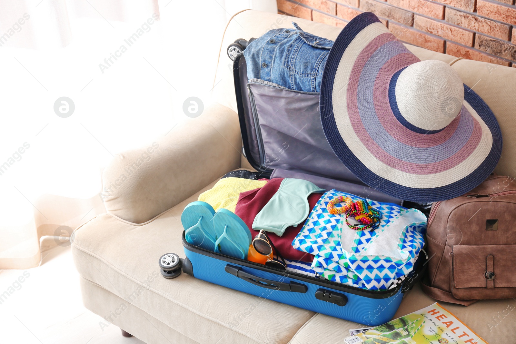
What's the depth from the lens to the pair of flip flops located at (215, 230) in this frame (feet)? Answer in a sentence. Along the camera's viewing axis, the pair of flip flops located at (215, 230) is 4.6 ft out.
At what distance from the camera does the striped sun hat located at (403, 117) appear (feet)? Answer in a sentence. Along the camera's viewing axis, the striped sun hat located at (403, 117) is 4.6 ft out.
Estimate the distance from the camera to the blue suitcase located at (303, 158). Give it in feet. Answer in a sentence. The picture puts the blue suitcase located at (303, 158) at a depth of 5.4 ft.
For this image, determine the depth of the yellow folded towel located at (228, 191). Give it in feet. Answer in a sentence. Along the camera's viewing axis, the yellow folded towel located at (228, 191) is 5.2 ft out.
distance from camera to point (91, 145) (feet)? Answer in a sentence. The distance from the camera to point (91, 145) is 7.0 ft.
